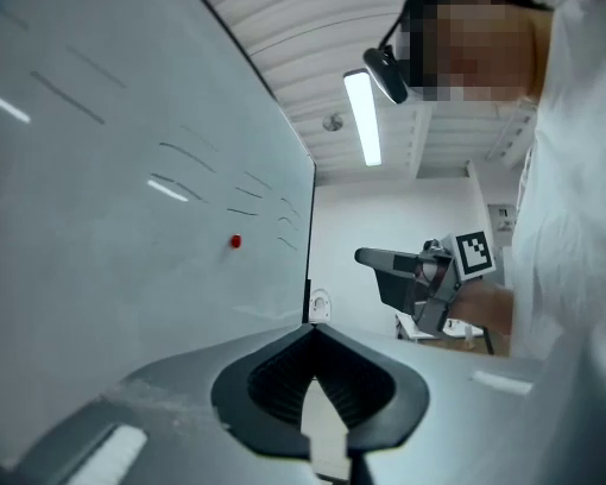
Estimate the distance between the camera and pixel column 342, row 200. Report lengths in millimetres. Roughly is fine. Format: JSON
=> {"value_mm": 2742}
For pixel column 215, row 170 and pixel column 424, row 114, which is farther from the camera? Format: JSON
=> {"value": "pixel column 424, row 114"}
dist the magnet located at column 234, row 240 to pixel column 226, row 161 (millimetres)? Roughly is fine. Format: JSON
=> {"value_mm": 176}
Estimate depth: pixel column 391, row 247. Report lengths in millimetres. Roughly is fine. Format: JSON
=> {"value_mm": 2346}
Depth-wise, which is further back, pixel column 158, row 294 or the magnet located at column 234, row 240? Format: JSON
=> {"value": "magnet located at column 234, row 240"}
